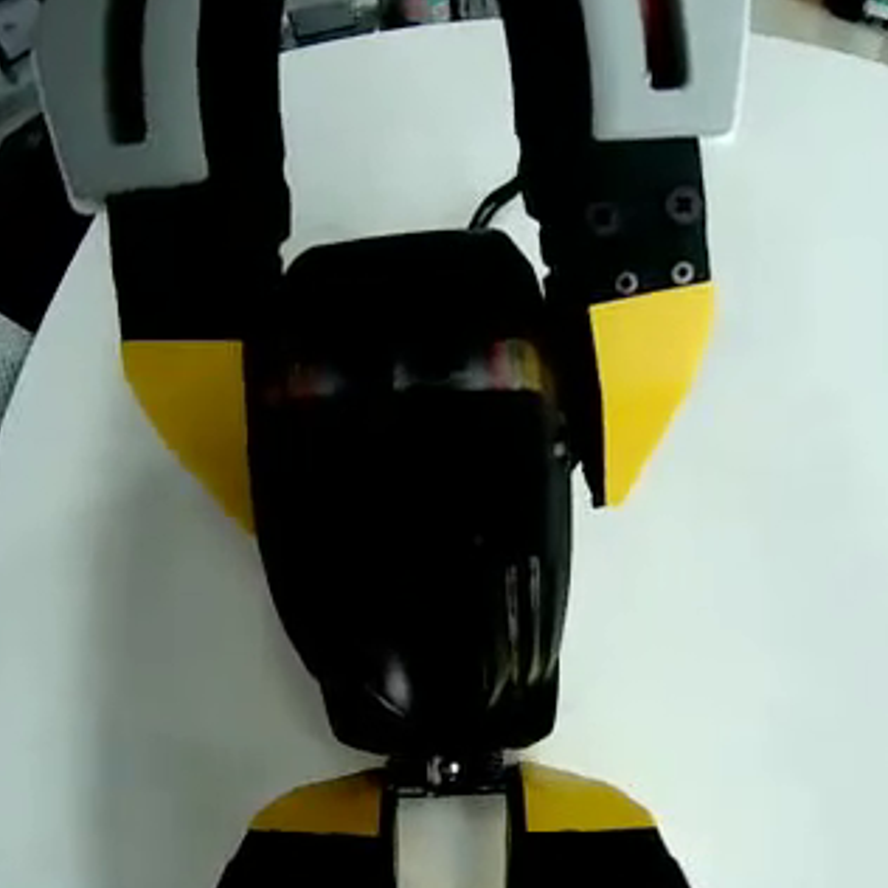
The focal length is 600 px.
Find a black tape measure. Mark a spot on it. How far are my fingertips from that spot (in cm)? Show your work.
Where the fingertips would meet: pixel (477, 764), depth ≈ 12.5 cm
Black tape measure: pixel (408, 476), depth ≈ 7.7 cm
Forward = object depth - fingertip depth = 7.7 - 12.5 = -4.8 cm
Right of the fingertips ≈ -1.1 cm
Down from the fingertips ≈ -6.4 cm
Distance = √(forward² + right² + down²) = √((-4.8)² + (-1.1)² + (-6.4)²) = 8.1 cm
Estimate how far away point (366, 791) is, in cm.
9.4
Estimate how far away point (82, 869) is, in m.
0.111
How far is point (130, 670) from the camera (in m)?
0.137
